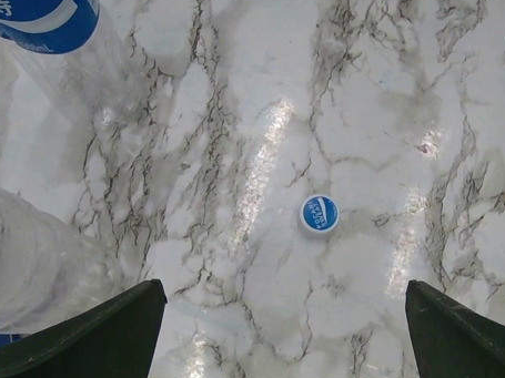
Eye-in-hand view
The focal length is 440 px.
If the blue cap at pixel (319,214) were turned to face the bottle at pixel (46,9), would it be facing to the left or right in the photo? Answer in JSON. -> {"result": "left"}
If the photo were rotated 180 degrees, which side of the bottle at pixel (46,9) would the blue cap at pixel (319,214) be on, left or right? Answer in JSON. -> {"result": "left"}
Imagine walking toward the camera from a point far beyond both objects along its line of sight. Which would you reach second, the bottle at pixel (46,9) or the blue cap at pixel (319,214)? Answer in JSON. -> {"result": "the bottle"}
